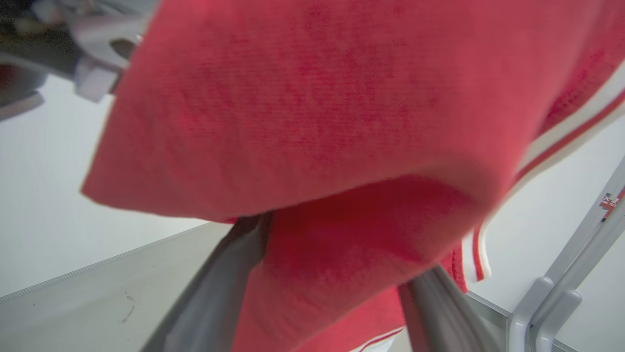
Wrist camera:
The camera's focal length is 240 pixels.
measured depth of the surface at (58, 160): 19 in
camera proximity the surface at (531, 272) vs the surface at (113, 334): The surface at (113, 334)
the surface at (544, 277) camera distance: 24 in
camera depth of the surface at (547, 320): 24 in
